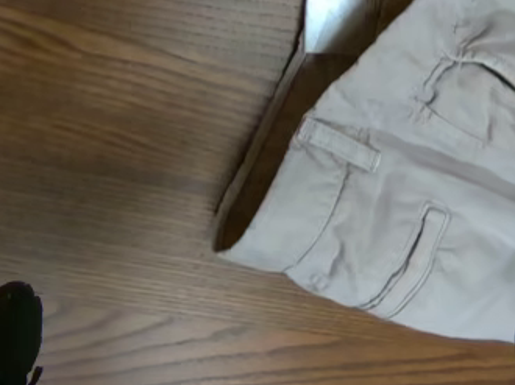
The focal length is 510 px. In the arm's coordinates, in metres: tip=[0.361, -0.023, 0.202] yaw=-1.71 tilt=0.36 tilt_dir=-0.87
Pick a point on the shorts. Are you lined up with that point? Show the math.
Shorts: pixel (467, 131)
Where the gripper would land: (192, 121)
Error right in the image ≈ 0.151 m
Error up in the image ≈ -0.002 m
Image right, in the arm's axes = (cos(yaw), sin(yaw)) = (cos(-1.71), sin(-1.71)) = (-0.139, -0.990)
Image up, in the arm's axes = (-sin(yaw), cos(yaw)) = (0.990, -0.139)
Move = error right * image right + error up * image up = 0.151 * (-0.139, -0.990) + (-0.002) * (0.990, -0.139) = (-0.023, -0.149) m
New position = tip + move = (0.361, -0.023) + (-0.023, -0.149) = (0.338, -0.172) m
Length of the move = sqrt((-0.023)^2 + (-0.149)^2) = 0.151 m
Lined up (within 0.02 m)? 0.151 >= 0.02, so no
